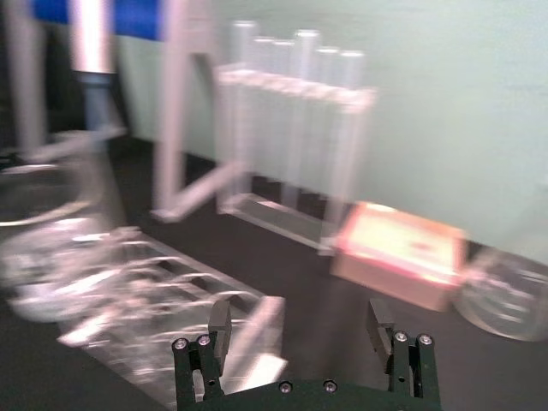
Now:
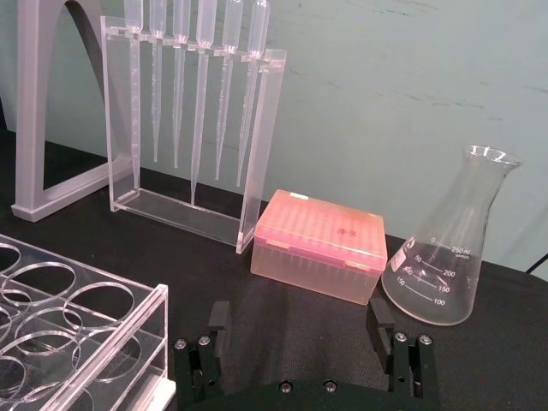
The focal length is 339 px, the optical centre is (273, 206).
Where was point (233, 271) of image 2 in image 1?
[318, 273]
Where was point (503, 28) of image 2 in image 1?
out of view
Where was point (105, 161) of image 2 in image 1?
[215, 165]
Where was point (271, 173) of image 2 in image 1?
[358, 165]
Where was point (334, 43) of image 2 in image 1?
[427, 37]
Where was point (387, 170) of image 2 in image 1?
[481, 165]
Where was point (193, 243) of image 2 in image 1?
[288, 245]
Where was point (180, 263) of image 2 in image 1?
[278, 263]
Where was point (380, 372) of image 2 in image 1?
[445, 373]
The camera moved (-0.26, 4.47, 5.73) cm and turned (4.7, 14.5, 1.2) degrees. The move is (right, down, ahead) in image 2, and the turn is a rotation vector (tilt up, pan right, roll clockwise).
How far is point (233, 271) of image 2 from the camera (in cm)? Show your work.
In image 1: (318, 273)
Lens distortion: small
With the camera's turn undone = (318, 273) rotated by (-4.7, -14.5, -1.2) degrees = (233, 302)
Parallax in y = 302 − 271 = 31 px
Pixels from centre = 302 − 206 = 96 px
Depth = (focal length × move down − pixels from centre × move ahead) ÷ parallax = (339 × 4.47 − 96 × 5.73) ÷ 31 = (1515.33 − 550.08) ÷ 31 = 965.25 ÷ 31 = 31.1 cm
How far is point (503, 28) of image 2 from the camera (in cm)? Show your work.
In image 1: out of view, so can't triangulate
Depth ≈ 55.4 cm
